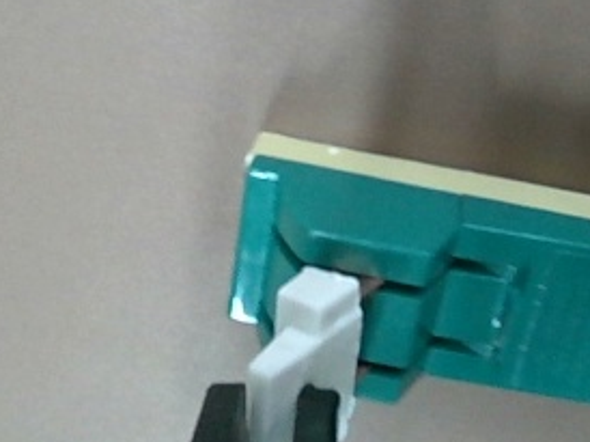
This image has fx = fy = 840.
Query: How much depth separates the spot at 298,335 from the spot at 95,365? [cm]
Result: About 8.9 cm
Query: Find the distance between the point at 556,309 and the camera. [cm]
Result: About 19.1 cm
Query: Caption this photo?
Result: White piece meeting a teal molded part
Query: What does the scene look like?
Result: A teal, molded plastic-looking object with a pale yellow edge lies on a plain greyish-brown surface. A white blocky piece sits over its recessed end, with two dark gripper tips beside it at the bottom of the view. The image is slightly blurry.
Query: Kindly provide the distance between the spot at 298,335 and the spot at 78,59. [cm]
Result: About 9.7 cm
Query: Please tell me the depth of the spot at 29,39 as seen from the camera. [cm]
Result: About 21.0 cm
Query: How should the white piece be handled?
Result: Grip it gently on its sides and move it slowly so it doesn't catch on the teal part.
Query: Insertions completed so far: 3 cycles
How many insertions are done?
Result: 3 cycles
